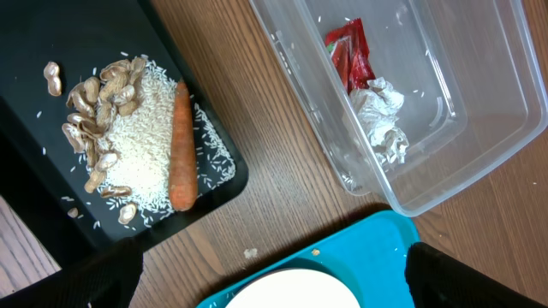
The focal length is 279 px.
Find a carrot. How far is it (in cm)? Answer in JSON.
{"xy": [180, 145], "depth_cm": 26.8}
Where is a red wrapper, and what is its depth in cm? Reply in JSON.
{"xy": [351, 51], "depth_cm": 29.0}
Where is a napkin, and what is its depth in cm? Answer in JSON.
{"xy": [381, 119], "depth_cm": 25.8}
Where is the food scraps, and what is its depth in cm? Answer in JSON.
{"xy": [141, 128], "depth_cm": 27.0}
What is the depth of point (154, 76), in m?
0.269
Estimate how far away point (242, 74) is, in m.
0.296
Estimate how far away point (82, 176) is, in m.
0.270
